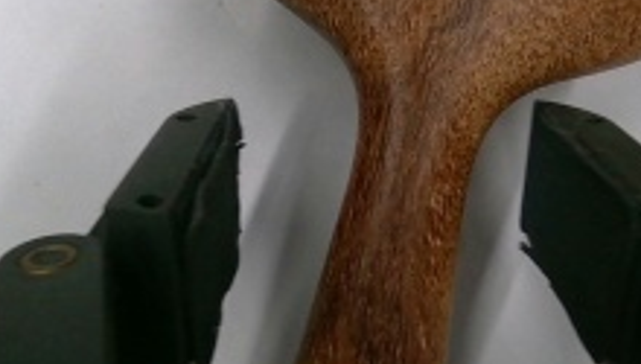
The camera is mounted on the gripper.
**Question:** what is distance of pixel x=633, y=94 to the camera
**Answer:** around 12.0 cm

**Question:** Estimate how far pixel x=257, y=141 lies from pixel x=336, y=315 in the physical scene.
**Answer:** around 4.2 cm

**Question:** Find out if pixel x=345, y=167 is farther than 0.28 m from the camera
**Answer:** nope

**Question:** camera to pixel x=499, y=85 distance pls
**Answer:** around 8.7 cm

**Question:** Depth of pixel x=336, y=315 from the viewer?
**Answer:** around 9.1 cm

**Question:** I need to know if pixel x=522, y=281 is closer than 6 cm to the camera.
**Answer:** nope

